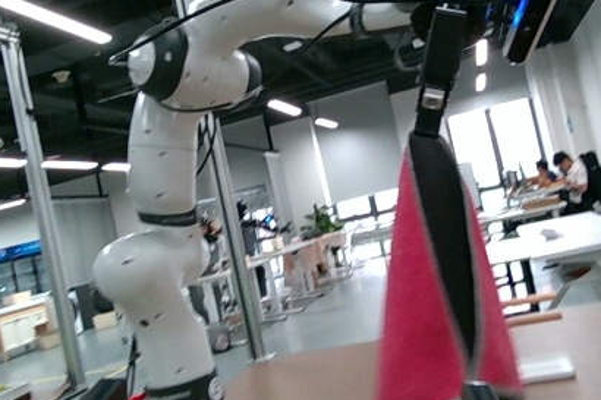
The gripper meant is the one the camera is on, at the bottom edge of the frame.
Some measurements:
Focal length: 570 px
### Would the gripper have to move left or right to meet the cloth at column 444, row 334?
Easy: right.

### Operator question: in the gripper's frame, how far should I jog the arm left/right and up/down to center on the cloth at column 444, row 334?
It's 98 millimeters to the right and 87 millimeters down.

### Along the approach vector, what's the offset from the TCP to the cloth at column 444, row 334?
About 268 millimeters along the axis.

